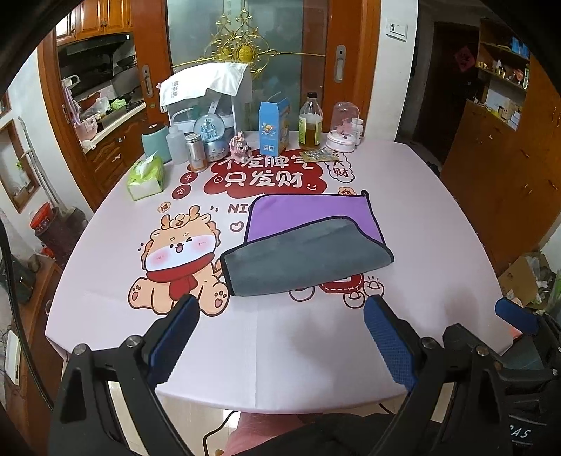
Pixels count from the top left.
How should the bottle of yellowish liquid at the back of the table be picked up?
Grip it gently around the body and keep it upright so that it doesn't tip or spill.

Depth estimate for point <429, 118>, please.
approx. 2.357 metres

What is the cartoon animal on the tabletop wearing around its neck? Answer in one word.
Scarf

Give me the depth of point <446, 140>.
approx. 2.170 metres

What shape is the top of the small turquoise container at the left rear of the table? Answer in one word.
Round

Can you tell me which is farther away, the towel at <305, 253> or the table at <316, 344>?
the towel

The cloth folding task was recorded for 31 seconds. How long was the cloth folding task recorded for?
The cloth folding task was recorded for 31 seconds.

Is the gap between the camera and point <187, 367> smaller than 0.5 metres? Write 1 for yes and 0 for no.
1

